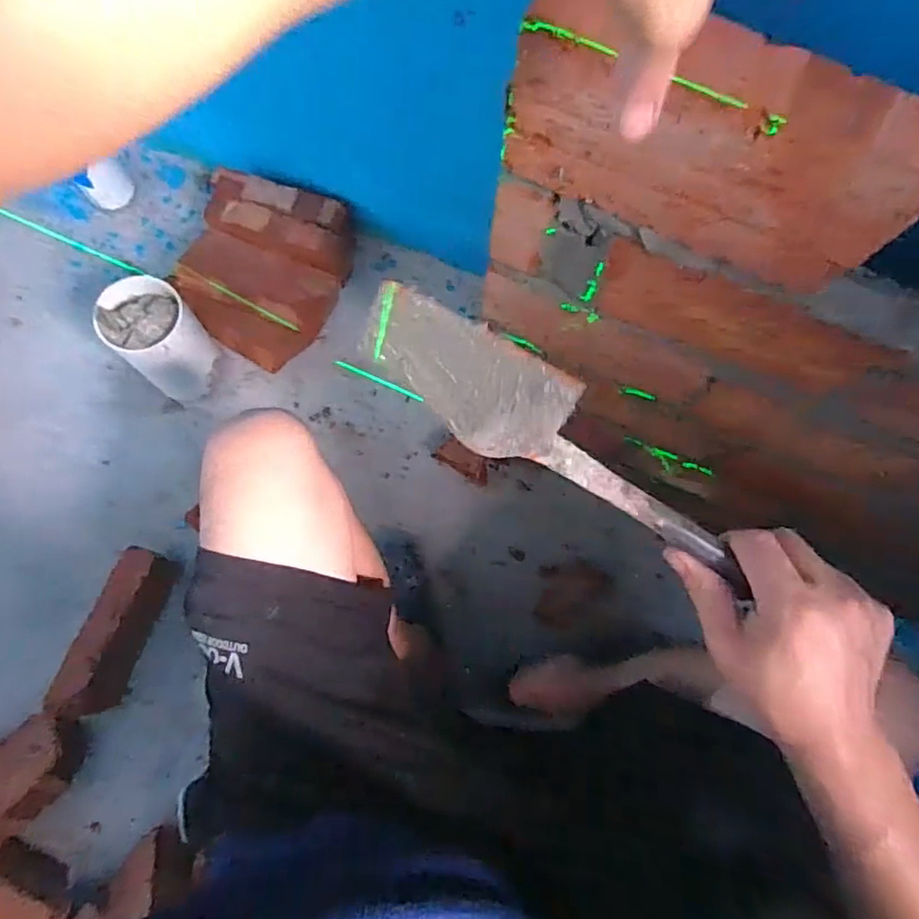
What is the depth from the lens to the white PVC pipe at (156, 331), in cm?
88.3
